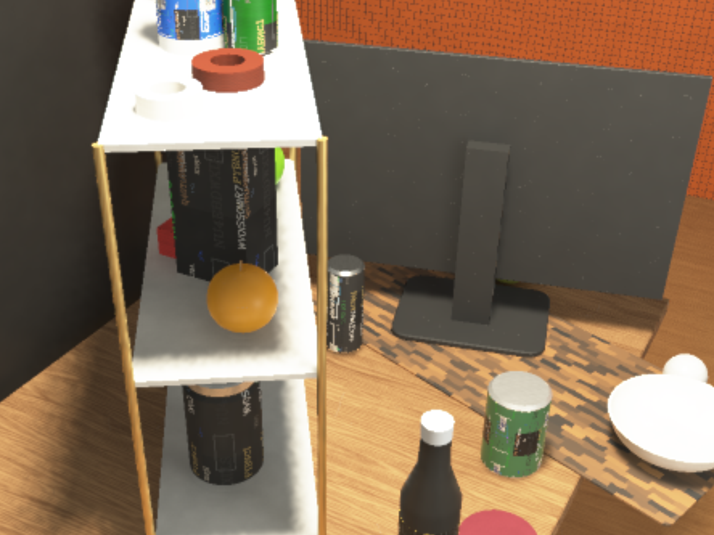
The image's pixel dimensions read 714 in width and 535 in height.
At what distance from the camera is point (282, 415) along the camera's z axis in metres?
1.246

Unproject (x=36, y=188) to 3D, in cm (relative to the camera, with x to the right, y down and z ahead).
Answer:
(-41.0, -10.1, 126.1)

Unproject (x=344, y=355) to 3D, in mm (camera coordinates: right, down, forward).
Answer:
(-17, 123, 1370)

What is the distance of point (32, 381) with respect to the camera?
1305 mm

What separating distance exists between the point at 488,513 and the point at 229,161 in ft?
1.609

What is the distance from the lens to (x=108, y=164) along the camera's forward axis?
137.6cm

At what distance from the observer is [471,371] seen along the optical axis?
133.9 cm

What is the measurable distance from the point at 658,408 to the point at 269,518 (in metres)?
0.522

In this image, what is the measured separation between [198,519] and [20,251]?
0.433 meters

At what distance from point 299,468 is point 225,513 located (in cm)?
11.0

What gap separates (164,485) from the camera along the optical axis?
1.132 meters

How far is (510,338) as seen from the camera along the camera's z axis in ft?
4.566

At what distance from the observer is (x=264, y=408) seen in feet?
4.121

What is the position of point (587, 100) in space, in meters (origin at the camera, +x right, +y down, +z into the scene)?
(0.289, -0.209, 1.250)

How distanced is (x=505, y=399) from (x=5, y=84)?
69.3 cm

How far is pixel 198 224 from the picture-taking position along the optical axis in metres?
1.033

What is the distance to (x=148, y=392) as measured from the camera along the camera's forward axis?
1.290 m
